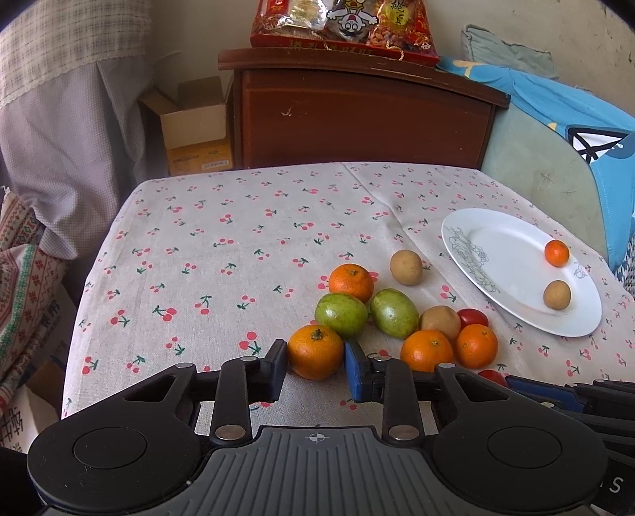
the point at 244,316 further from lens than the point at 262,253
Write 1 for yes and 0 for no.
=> 0
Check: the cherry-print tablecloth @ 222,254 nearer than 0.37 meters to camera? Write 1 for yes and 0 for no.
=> 1
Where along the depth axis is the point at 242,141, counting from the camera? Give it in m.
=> approximately 0.397 meters
